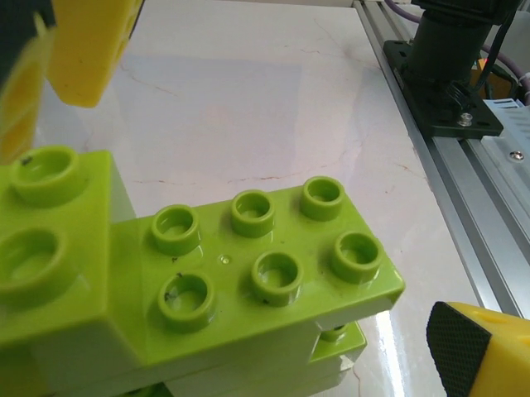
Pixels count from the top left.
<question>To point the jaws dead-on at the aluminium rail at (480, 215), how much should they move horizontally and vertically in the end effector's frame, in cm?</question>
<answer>15 cm to the right and 4 cm down</answer>
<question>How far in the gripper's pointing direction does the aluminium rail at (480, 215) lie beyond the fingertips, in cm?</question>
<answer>13 cm</answer>
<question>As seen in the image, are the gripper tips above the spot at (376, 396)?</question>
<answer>yes</answer>
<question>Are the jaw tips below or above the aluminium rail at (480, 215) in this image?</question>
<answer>below</answer>
